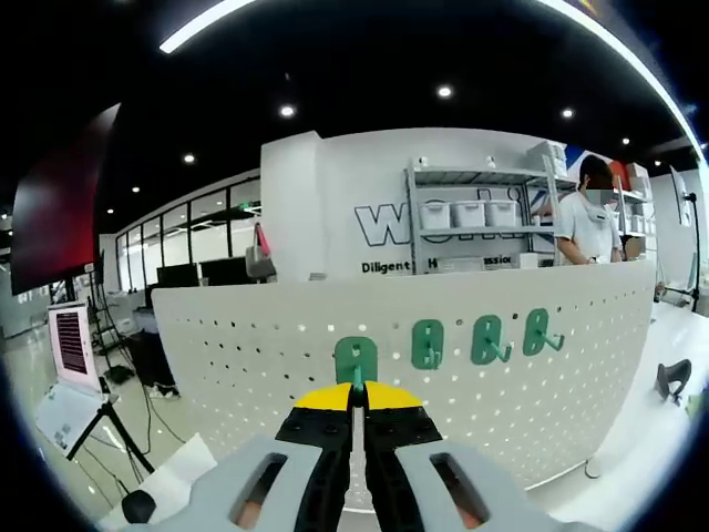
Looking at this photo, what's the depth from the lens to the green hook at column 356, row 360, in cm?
I'd say 13.0 centimetres.

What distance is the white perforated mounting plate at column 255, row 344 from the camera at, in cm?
That's 20.3 centimetres.

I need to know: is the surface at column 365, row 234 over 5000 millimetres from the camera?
No

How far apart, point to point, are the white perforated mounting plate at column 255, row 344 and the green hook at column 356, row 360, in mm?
That's roughly 123 millimetres.

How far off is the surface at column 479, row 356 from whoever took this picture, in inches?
Its depth is about 6.7 inches.

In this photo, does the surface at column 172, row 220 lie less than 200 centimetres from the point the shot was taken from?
No

